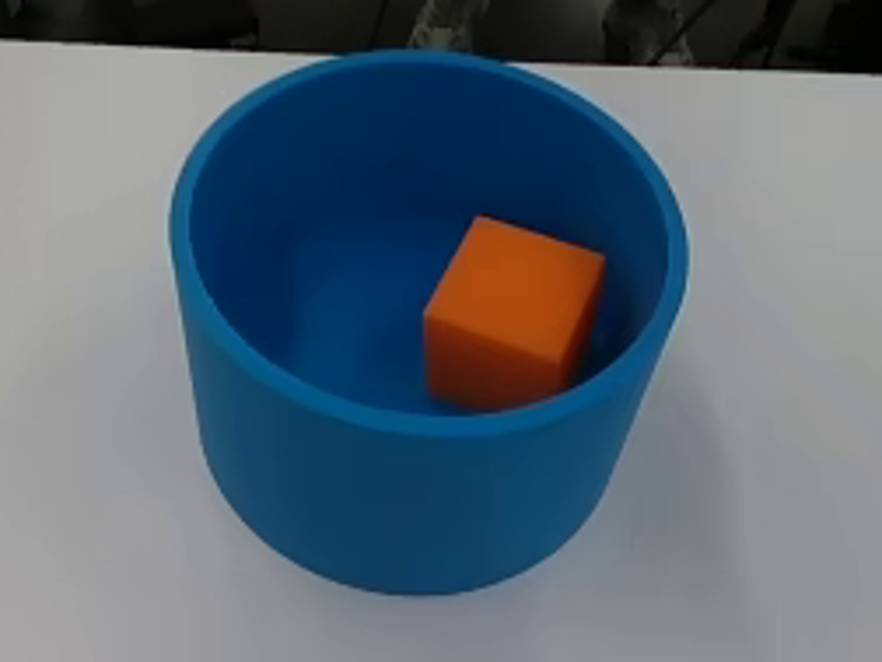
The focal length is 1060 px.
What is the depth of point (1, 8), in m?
1.170
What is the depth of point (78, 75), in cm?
52.4
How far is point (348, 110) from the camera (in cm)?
39.7
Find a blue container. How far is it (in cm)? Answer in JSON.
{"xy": [355, 478], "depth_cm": 31.0}
